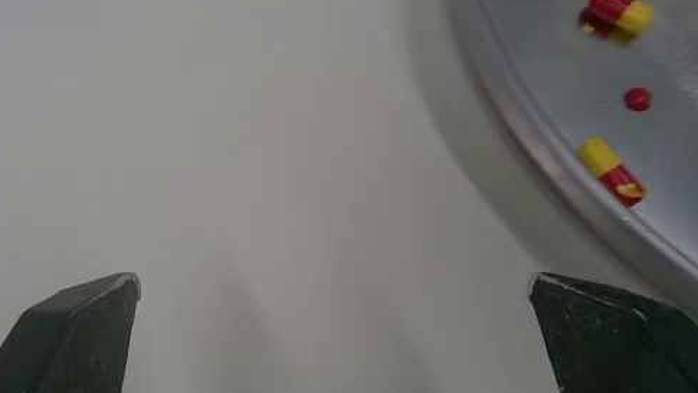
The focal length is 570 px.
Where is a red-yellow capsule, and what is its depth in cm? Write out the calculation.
Pixel: (596, 154)
Edges: (586, 142), (637, 202)
Span in the image = √((637 − 586)² + (202 − 142)²) = 79 px
Actual span ≈ 2.0 cm
Distance = focal length × actual span ÷ span in the image = 570 × 2.0 ÷ 79 = 14.4 cm
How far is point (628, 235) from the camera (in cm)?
12.4
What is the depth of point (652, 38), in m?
0.161
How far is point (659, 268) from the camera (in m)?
0.122
